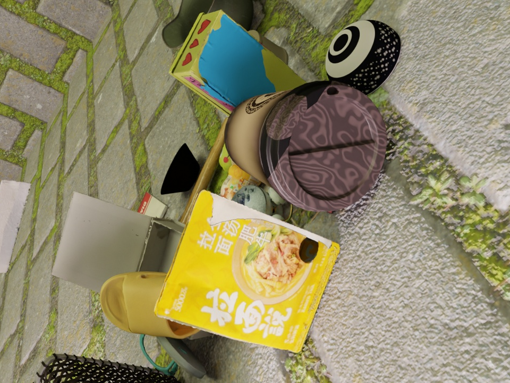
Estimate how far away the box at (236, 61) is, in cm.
83.5
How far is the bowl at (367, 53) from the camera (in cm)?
74.3
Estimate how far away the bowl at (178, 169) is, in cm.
106.2
